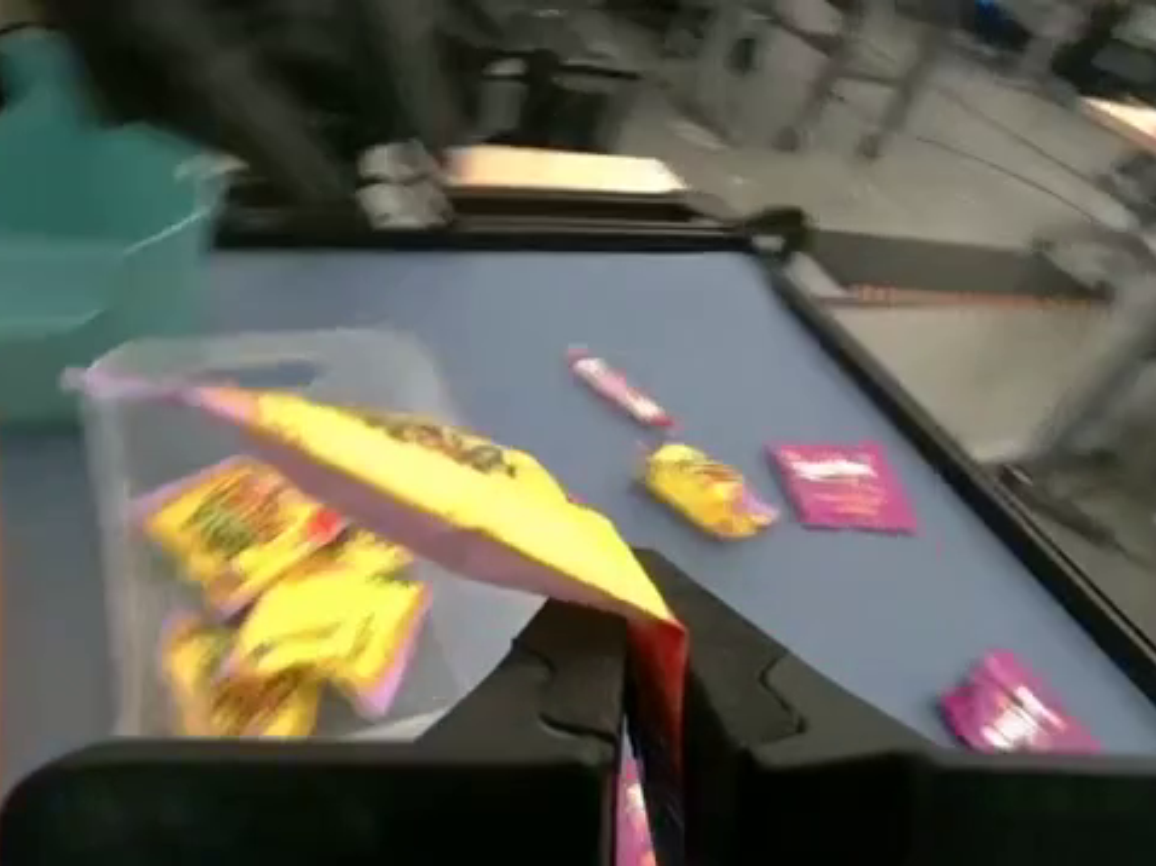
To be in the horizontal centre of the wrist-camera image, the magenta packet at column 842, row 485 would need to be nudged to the left.
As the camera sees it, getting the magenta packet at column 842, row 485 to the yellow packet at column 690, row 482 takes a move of 11 cm left, 0 cm up and 6 cm back.
